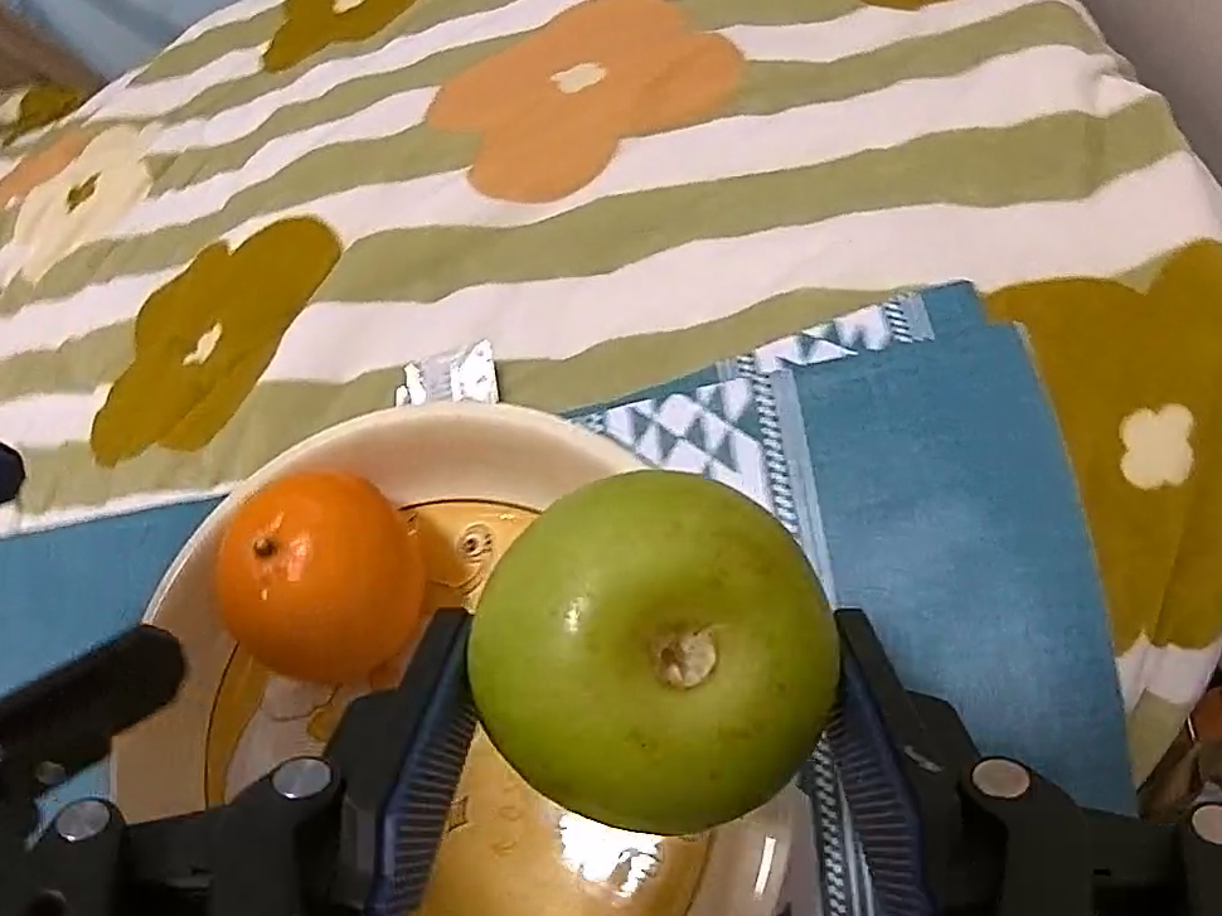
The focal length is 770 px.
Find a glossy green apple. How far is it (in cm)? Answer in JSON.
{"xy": [653, 653], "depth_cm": 9.3}
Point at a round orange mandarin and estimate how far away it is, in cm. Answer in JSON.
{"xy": [319, 575], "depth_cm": 17.9}
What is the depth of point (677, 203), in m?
0.55
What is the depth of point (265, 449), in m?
0.50
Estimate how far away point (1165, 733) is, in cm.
38.7
